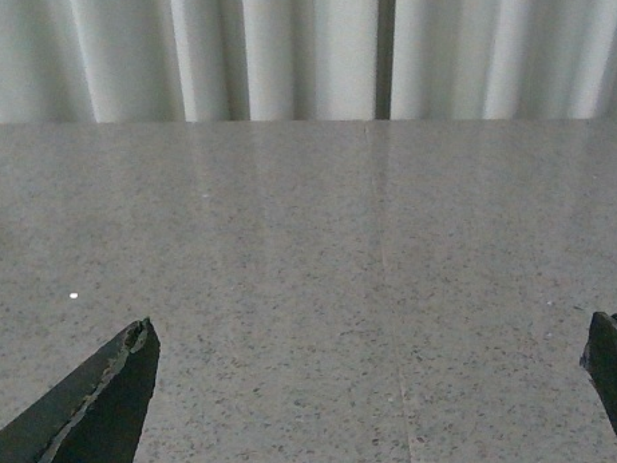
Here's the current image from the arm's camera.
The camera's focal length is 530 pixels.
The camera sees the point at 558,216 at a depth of 44.9 cm.
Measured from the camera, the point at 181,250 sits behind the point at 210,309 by 5.9 cm.
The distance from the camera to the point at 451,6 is 62.0 cm.
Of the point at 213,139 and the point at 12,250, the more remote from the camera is the point at 213,139.
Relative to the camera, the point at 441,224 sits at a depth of 44.2 cm.
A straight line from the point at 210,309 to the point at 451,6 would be 47.7 cm long.
